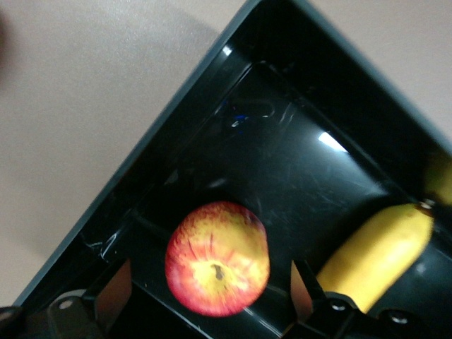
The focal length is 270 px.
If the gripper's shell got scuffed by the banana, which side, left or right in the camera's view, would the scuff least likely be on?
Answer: left
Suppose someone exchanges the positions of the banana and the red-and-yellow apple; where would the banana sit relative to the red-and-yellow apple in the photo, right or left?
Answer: left
